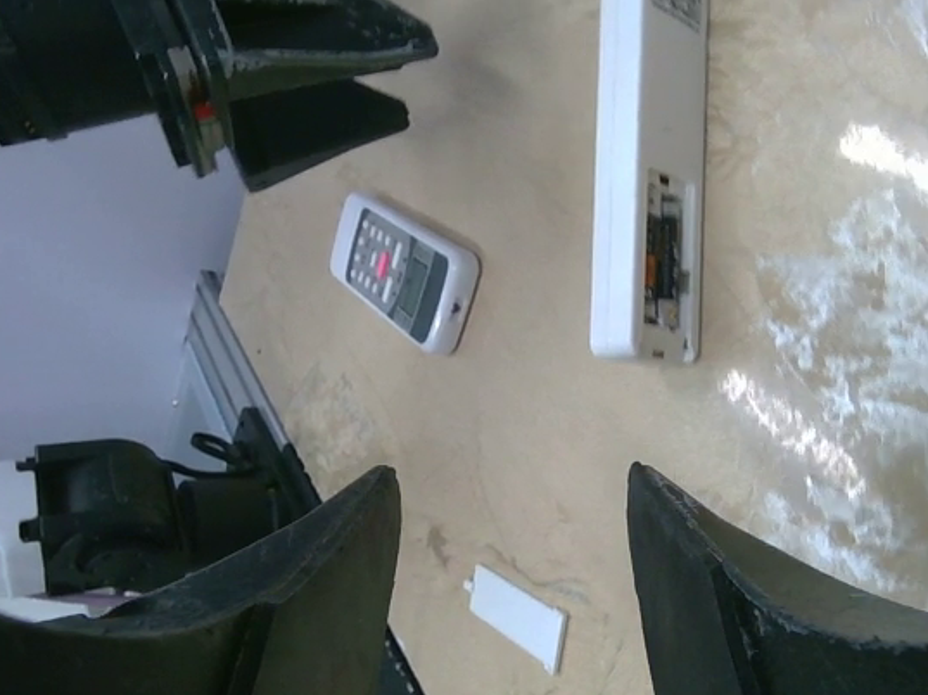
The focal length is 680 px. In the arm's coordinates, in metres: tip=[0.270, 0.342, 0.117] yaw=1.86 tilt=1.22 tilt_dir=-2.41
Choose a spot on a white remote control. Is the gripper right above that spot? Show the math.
White remote control: at (396, 265)
Spot straight below the gripper: (761, 482)
Offset right in the picture ≈ -0.188 m
Offset up in the picture ≈ 0.115 m
Picture right, in the arm's axes = (cos(yaw), sin(yaw)) = (cos(1.86), sin(1.86)) = (-0.285, 0.958)
Picture up, in the arm's axes = (-sin(yaw), cos(yaw)) = (-0.958, -0.285)
Move = offset right × picture right + offset up × picture up = -0.188 × (-0.285, 0.958) + 0.115 × (-0.958, -0.285) = (-0.057, -0.213) m
Goal = tip + move = (0.270, 0.342) + (-0.057, -0.213) = (0.213, 0.129) m
Length of the move = √((-0.057)² + (-0.213)²) = 0.220 m
Lined up (within 0.02 m)? 0.220 ≥ 0.02, so no
